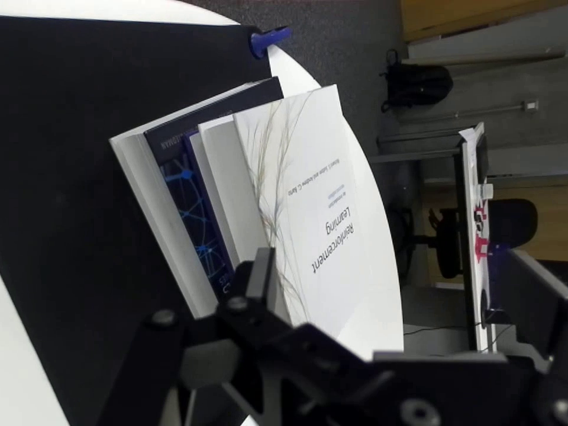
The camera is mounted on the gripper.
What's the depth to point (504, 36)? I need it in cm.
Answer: 321.9 cm
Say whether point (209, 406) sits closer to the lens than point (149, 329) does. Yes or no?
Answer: No
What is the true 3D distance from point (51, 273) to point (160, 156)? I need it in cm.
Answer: 11.4 cm
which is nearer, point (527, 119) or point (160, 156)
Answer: Point (160, 156)
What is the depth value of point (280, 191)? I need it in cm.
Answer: 32.8 cm
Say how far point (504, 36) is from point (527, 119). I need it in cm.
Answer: 77.9 cm
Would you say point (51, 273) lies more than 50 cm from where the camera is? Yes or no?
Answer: No
